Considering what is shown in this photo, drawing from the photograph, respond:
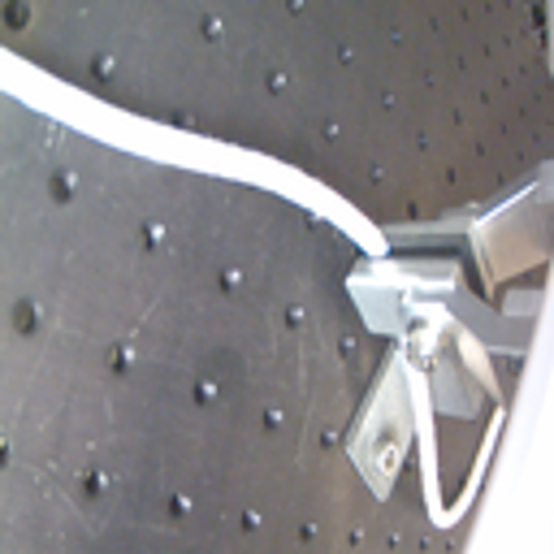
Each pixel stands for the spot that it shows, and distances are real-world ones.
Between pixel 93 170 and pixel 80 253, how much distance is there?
1.5cm

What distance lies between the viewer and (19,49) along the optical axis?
9.0 centimetres

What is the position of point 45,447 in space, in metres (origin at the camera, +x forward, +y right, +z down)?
(0.094, -0.052, 0.029)

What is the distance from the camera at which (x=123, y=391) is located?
4.15 inches

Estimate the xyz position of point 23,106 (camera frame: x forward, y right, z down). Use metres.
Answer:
(0.091, -0.056, -0.030)

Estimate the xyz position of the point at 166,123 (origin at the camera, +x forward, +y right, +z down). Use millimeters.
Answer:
(113, -27, -30)

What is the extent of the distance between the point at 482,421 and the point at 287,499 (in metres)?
0.12

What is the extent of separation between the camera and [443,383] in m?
0.15

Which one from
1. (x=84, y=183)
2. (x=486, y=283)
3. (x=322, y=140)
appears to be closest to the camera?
(x=84, y=183)

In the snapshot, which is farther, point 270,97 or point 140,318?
point 270,97

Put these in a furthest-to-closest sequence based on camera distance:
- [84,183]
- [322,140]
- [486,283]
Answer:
1. [322,140]
2. [486,283]
3. [84,183]

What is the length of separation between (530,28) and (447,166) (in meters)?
0.15

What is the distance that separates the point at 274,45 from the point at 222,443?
89 millimetres

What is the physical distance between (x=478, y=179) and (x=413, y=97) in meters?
0.06

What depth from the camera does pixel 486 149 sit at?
212mm

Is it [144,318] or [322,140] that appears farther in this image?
[322,140]

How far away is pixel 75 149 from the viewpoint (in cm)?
9.9

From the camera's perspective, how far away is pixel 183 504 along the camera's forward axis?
0.376 feet

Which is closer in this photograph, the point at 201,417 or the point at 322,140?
the point at 201,417

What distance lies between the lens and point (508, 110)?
0.23 metres

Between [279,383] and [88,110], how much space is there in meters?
0.08

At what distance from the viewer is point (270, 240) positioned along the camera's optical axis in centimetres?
13.2

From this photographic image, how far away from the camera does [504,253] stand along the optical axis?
0.396 ft
